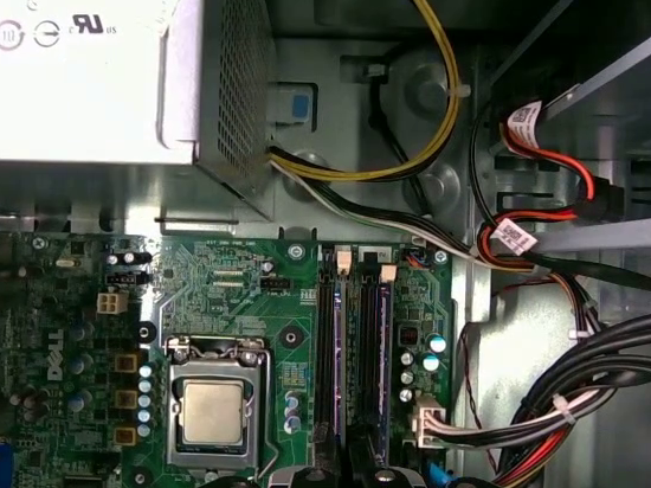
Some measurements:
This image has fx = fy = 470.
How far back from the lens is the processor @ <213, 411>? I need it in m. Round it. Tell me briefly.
The camera is 0.23 meters from the processor @ <213, 411>.

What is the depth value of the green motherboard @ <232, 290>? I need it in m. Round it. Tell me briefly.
Roughly 0.24 meters from the viewpoint.

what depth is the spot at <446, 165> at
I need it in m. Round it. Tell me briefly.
About 0.25 meters.

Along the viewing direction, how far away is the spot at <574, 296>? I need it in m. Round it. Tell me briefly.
It's about 0.21 meters away.

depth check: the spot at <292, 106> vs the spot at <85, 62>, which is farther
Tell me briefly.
The spot at <292, 106>, I'd say.

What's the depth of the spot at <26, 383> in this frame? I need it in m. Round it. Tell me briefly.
Its depth is about 0.23 meters.

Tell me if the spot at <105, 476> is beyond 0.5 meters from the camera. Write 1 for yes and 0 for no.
0

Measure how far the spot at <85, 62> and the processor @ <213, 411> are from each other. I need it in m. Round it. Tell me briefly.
0.18 meters or so.

